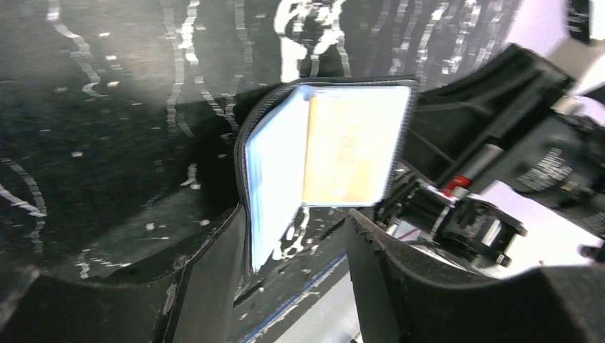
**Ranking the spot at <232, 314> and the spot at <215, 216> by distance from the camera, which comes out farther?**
spot at <232, 314>

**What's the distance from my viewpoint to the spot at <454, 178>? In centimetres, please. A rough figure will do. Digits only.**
22

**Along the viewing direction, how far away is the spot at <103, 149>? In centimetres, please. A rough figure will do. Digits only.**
12

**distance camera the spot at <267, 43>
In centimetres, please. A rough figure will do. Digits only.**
15

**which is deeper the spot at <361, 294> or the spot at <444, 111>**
spot at <444, 111>

